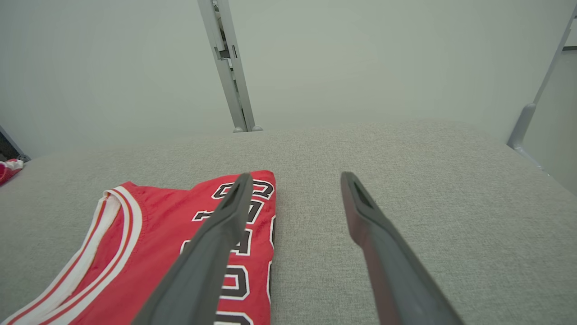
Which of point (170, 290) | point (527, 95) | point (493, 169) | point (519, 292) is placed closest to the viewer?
point (170, 290)

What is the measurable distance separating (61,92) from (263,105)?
732 mm

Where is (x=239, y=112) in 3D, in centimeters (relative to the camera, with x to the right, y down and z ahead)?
(-16.7, -17.1, 77.7)

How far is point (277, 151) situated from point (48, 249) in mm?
323

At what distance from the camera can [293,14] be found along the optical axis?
1.973 feet

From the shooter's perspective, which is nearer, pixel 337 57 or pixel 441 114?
pixel 337 57

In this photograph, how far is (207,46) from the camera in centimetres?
66.1

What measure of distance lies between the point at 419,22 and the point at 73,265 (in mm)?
845

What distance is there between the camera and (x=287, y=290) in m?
0.19

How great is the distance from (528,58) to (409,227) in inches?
31.89

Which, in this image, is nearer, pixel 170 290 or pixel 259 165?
pixel 170 290

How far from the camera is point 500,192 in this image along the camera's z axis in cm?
25.7

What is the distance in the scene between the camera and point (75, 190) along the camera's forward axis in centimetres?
35.2

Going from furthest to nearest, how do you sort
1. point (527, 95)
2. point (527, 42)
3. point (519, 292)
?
point (527, 95) → point (527, 42) → point (519, 292)

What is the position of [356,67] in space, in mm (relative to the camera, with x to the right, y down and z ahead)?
(211, -282, 670)

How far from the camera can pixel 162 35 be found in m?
0.65

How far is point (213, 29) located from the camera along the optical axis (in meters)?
0.63

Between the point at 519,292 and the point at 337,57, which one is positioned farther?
the point at 337,57

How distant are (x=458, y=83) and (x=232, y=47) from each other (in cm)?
70.1

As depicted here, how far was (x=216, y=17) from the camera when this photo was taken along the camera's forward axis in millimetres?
619

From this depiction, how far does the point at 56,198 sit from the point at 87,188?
0.05 meters

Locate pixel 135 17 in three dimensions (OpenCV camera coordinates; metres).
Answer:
(-0.439, -0.417, 0.627)

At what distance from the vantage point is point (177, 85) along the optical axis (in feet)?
2.41
